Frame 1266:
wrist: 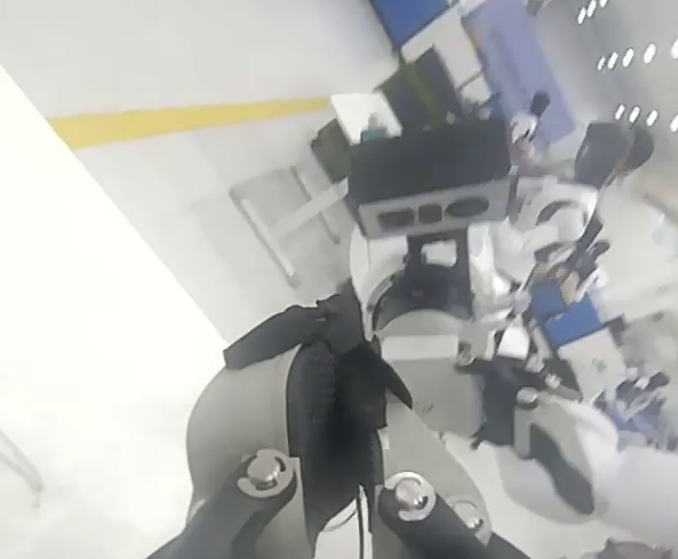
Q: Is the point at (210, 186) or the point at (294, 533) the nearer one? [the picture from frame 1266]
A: point at (294, 533)
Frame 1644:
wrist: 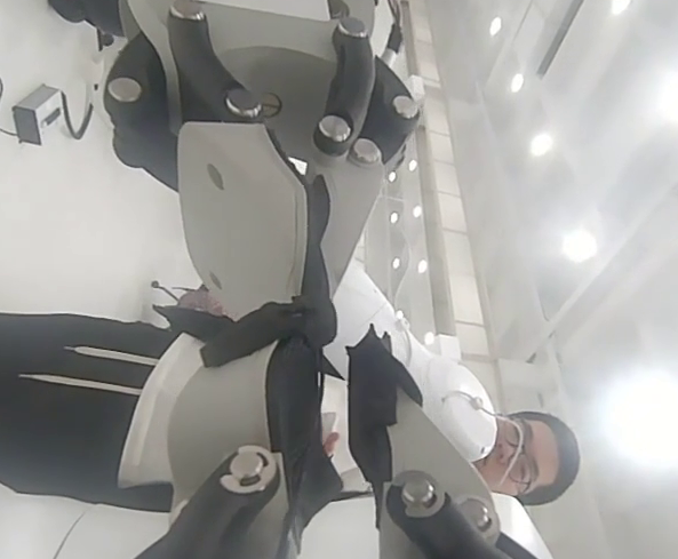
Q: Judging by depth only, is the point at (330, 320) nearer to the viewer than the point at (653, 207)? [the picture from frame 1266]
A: yes
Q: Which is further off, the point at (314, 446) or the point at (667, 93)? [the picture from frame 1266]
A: point at (667, 93)
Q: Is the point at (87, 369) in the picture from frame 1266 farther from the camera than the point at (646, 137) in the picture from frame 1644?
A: no
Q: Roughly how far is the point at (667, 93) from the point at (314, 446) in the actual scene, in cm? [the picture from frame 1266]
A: 814
